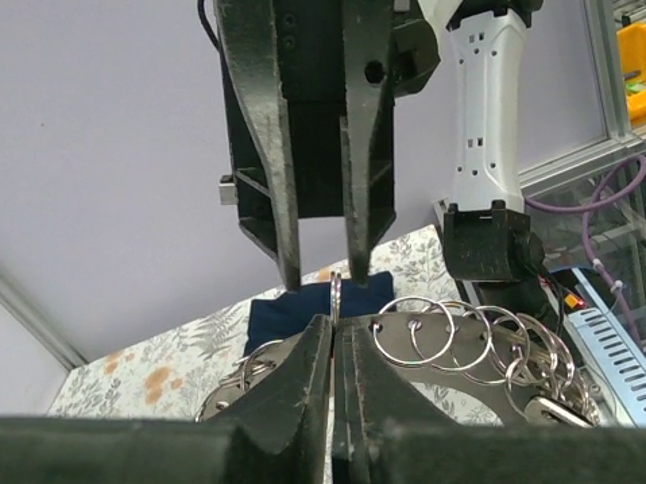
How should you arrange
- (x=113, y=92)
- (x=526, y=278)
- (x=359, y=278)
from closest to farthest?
1. (x=359, y=278)
2. (x=526, y=278)
3. (x=113, y=92)

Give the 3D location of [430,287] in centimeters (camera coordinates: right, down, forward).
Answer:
(14.4, 6.1, 69.1)

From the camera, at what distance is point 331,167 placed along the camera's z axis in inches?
8.99

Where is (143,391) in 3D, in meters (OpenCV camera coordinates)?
(-0.273, 0.228, 0.799)

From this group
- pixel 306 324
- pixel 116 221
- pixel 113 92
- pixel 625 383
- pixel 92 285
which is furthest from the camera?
pixel 92 285

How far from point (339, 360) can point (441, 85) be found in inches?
28.57

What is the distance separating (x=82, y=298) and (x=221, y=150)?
38.9 cm

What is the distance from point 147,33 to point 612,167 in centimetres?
68.4

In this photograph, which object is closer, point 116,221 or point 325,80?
point 325,80

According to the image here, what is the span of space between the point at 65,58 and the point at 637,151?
81.8 cm

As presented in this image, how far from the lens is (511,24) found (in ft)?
1.590

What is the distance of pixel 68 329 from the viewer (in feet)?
3.207

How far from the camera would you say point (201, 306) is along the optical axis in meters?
0.947

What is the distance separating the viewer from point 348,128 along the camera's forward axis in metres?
0.185

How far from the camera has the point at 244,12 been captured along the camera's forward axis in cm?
19.4

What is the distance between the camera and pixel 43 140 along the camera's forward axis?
0.797 metres

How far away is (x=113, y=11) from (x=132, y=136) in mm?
171

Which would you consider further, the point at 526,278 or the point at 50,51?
the point at 50,51

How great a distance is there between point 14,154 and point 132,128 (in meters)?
0.190

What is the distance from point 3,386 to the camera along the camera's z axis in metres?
0.857

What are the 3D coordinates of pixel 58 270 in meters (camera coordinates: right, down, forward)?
(-0.453, 0.049, 0.912)

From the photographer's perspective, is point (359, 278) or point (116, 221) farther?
point (116, 221)

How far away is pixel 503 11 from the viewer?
1.589 ft
